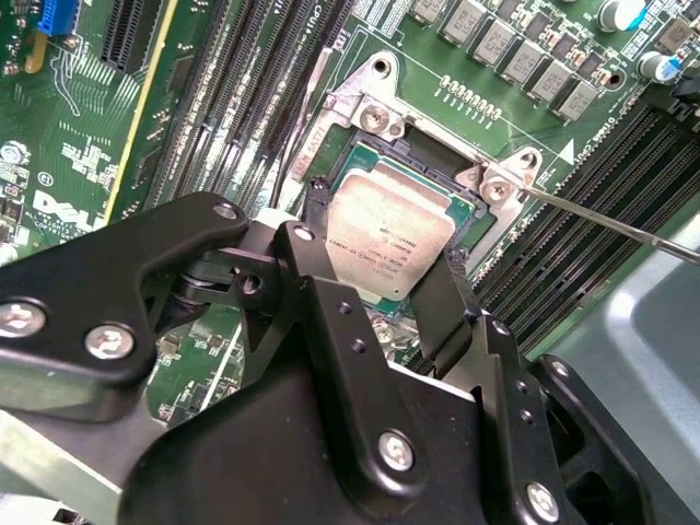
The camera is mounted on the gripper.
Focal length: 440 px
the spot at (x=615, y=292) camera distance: 17 cm
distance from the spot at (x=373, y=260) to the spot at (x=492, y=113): 6 cm
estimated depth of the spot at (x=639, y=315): 16 cm
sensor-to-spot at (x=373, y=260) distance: 15 cm
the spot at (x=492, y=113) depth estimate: 13 cm
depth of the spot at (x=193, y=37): 11 cm
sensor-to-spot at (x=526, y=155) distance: 14 cm
